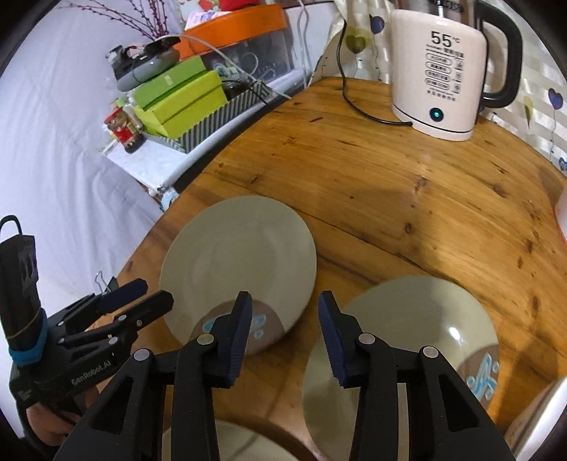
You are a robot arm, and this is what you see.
[request] Is the spot at x=117, y=319 nearer to the point the photo was taken from than the table @ x=408, y=199? Yes or no?
[reply] Yes.
[request] Tell me which of the spot at x=280, y=359 and the spot at x=211, y=76 sits nearer to the lens.
[reply] The spot at x=280, y=359.
[request] Hey, which is nearer the camera, the spot at x=447, y=330 or the spot at x=182, y=268?
[reply] The spot at x=447, y=330.
[request] Which is closer: the spot at x=363, y=120, the spot at x=433, y=239?
[reply] The spot at x=433, y=239.
[request] How far do you reckon the spot at x=117, y=319 is from the table @ x=408, y=199?
[reply] Roughly 26.9 cm.
[request] The spot at x=211, y=76 to the spot at x=182, y=268, how far?
[reply] Roughly 36.0 cm.
[request] Estimate how far the spot at x=363, y=120 lies from the spot at x=447, y=330 in the physical scene.
[reply] Roughly 28.6 cm.
